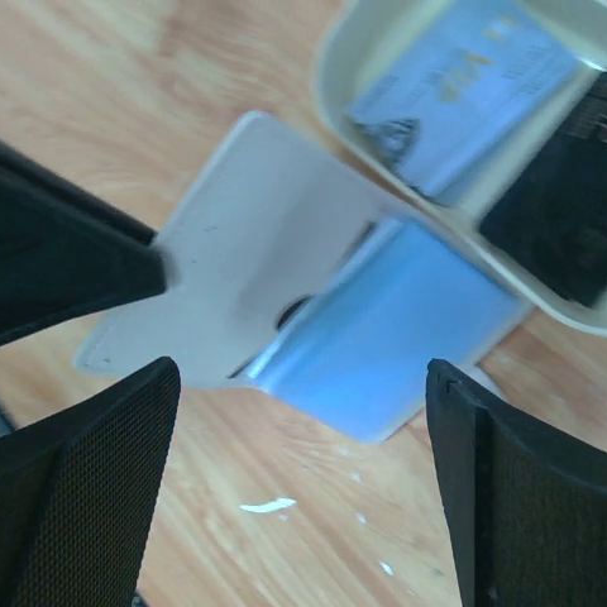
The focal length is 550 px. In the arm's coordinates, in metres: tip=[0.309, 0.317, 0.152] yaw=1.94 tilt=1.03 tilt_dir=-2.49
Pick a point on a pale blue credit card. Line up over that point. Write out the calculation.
Pale blue credit card: pixel (483, 66)
Going straight down, the gripper lands at: (422, 364)
Offset right in the picture ≈ 0.037 m
Offset up in the picture ≈ 0.137 m
Picture right, in the arm's axes = (cos(yaw), sin(yaw)) = (cos(1.94), sin(1.94)) = (-0.361, 0.933)
Picture up, in the arm's axes = (-sin(yaw), cos(yaw)) = (-0.933, -0.361)
Move = offset right * picture right + offset up * picture up = 0.037 * (-0.361, 0.933) + 0.137 * (-0.933, -0.361) = (-0.141, -0.015) m
Goal = tip + move = (0.309, 0.317) + (-0.141, -0.015) = (0.168, 0.302) m
Length of the move = sqrt((-0.141)^2 + (-0.015)^2) = 0.142 m
Lined up already (within 0.02 m)? 0.142 >= 0.02, so no
